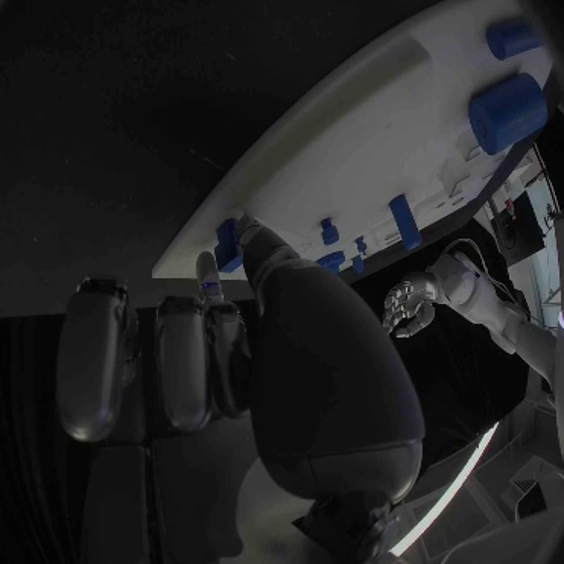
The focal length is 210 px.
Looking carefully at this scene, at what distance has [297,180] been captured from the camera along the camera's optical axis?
0.12 metres

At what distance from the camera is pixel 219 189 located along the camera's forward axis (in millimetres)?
109

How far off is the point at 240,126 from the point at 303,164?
0.121ft

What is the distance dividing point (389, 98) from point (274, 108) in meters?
0.06

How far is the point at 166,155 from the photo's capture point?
0.272 feet

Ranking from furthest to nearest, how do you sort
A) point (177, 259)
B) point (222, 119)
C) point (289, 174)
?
point (177, 259) → point (289, 174) → point (222, 119)

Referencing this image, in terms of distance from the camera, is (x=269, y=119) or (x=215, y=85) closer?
(x=215, y=85)

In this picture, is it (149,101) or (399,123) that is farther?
(399,123)

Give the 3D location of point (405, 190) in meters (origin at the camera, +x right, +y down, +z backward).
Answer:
(0.113, -0.066, -0.165)

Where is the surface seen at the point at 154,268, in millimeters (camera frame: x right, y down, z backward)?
(-112, -11, -158)

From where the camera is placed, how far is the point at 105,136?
0.06 metres

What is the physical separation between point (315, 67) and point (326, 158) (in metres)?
0.04

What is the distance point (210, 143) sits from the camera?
0.293ft

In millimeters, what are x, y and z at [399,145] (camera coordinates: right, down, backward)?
(75, -68, -108)

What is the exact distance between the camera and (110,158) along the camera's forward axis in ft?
0.22

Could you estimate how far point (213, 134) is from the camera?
8.5 centimetres

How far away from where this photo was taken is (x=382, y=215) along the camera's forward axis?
0.20 m

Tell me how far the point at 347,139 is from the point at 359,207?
80mm

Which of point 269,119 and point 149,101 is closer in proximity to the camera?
point 149,101

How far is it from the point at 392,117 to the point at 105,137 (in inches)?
5.39

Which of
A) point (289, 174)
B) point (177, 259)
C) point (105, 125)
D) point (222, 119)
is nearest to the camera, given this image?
point (105, 125)

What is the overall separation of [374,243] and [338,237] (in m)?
0.20

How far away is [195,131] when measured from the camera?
8.0 cm
